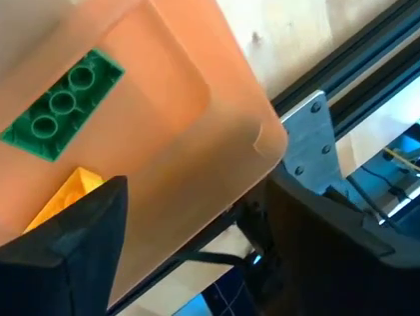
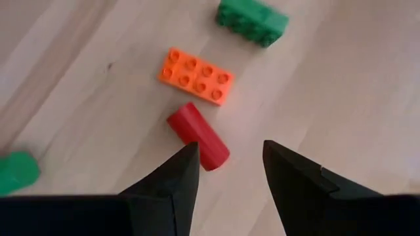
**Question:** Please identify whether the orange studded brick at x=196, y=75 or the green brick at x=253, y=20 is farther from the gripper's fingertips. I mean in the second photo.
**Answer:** The green brick.

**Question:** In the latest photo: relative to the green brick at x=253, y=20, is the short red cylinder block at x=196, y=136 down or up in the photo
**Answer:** Down.

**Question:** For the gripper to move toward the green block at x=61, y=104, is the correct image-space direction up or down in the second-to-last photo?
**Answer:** Up.

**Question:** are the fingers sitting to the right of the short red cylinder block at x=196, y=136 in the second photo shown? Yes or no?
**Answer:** Yes.

